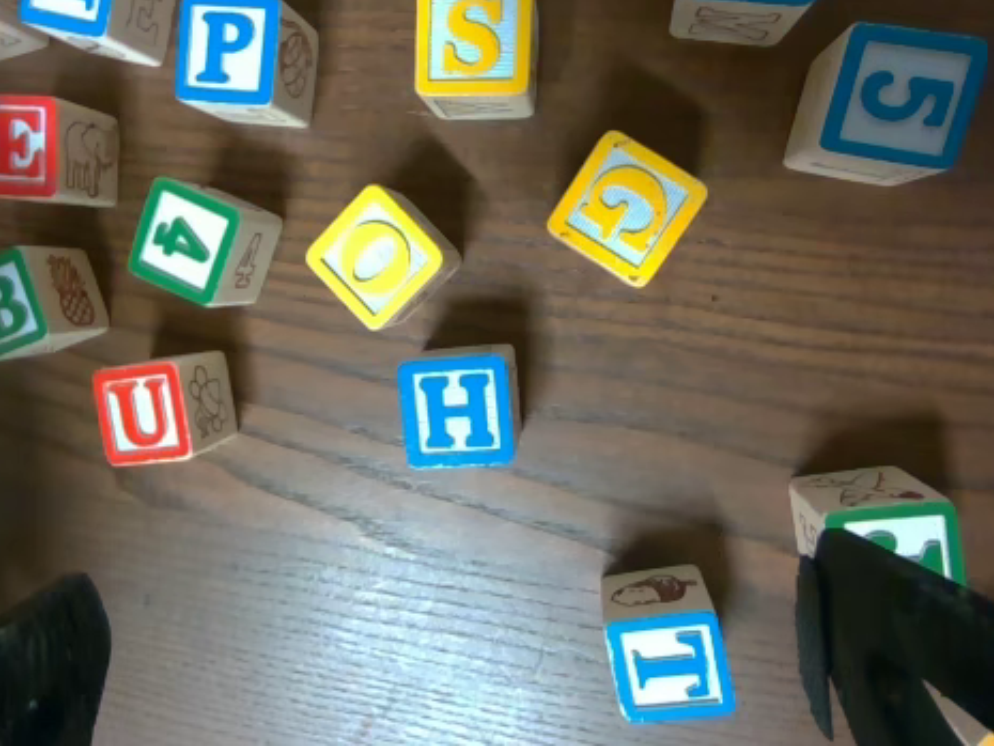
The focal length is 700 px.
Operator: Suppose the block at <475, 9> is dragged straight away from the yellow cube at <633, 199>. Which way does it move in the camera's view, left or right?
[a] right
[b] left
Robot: [b] left
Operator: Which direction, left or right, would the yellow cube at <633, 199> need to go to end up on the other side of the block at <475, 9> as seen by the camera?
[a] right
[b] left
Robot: [b] left
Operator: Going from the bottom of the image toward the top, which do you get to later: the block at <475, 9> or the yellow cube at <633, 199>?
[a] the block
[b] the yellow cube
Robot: [a] the block
